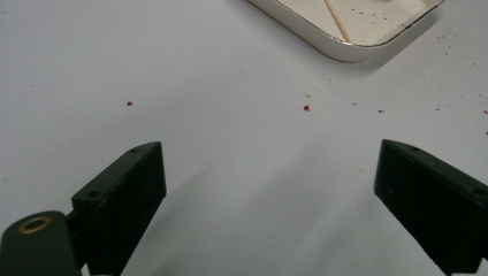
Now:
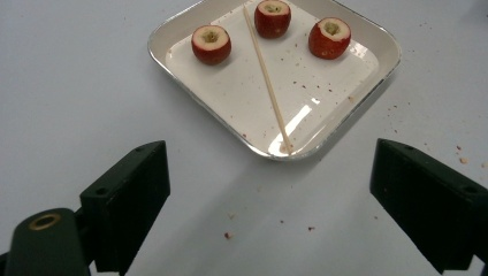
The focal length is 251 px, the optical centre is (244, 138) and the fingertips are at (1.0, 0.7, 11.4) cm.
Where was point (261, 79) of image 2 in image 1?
[323, 4]
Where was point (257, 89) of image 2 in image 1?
[320, 10]
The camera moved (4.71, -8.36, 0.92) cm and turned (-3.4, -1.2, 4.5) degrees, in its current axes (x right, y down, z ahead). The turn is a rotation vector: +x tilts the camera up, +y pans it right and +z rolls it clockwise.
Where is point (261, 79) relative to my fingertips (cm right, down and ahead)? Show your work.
Match in image 1: (323, 4)
Lens distortion: small
With the camera's turn undone = (323, 4) rotated by (3.4, 1.2, -4.5) degrees = (320, -23)
Shift in y = -23 − 79 = -102 px
Pixels from centre = -23 − 138 = -161 px
Depth = (focal length × move down − pixels from centre × move ahead) / shift = (251 × (-8.36) − (-161) × 0.92) / (-102) = (-2098.36 − (-148.12)) / (-102) = -1950.24 / (-102) = 19.1 cm
Right of the camera = (x − centre x) × depth / focal length = (261 − 244) × 19.1 / 251 = 1.3 cm
Down from the camera = (y − centre y) × depth / focal length = (79 − 138) × 19.1 / 251 = -4.5 cm
From the fingertips = (right, down, depth) − fingertips = (1.3, -4.5, 19.1) − (1.0, 0.7, 11.4) = (0.3, -5.2, 7.7) cm
If I closed now, would that point be between the fingertips? no
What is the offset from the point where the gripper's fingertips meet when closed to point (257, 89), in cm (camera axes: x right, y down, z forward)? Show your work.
Match in image 1: (320, 10)
Lens distortion: small
With the camera's turn undone = (320, 10) rotated by (3.4, 1.2, -4.5) degrees = (317, -16)
Shift in y = -16 − 89 = -105 px
Pixels from centre = -16 − 138 = -154 px
Depth = (focal length × move down − pixels from centre × move ahead) / shift = (251 × (-8.36) − (-154) × 0.92) / (-105) = (-2098.36 − (-141.68)) / (-105) = -1956.68 / (-105) = 18.6 cm
Right of the camera = (x − centre x) × depth / focal length = (257 − 244) × 18.6 / 251 = 1.0 cm
Down from the camera = (y − centre y) × depth / focal length = (89 − 138) × 18.6 / 251 = -3.6 cm
From the fingertips = (right, down, depth) − fingertips = (1.0, -3.6, 18.6) − (1.0, 0.7, 11.4) = (0.0, -4.3, 7.2) cm
If I closed now, would that point be between the fingertips? no
